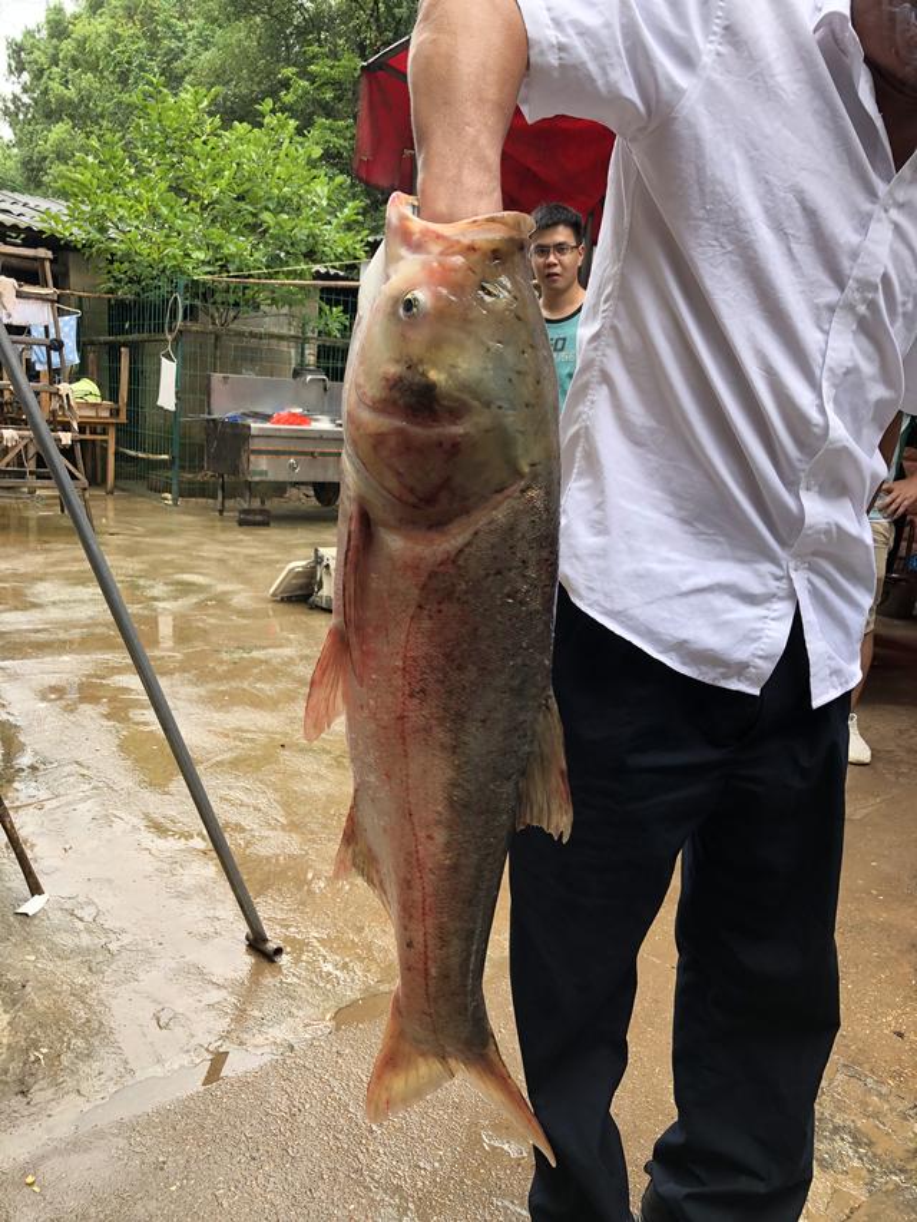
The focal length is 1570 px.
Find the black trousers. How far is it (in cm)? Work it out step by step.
Location: (725, 930)
Edge pixels: (674, 1218), (691, 681)
Apparent size = √((691 - 674)² + (1218 - 681)²) = 537 px
Physical size ≈ 71.9 cm
Distance from the camera = focal length · physical size / apparent size = 1570 · 71.9 / 537 = 210.2 cm
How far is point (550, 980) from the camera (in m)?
2.066
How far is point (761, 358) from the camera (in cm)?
197.2
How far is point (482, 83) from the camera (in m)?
1.744
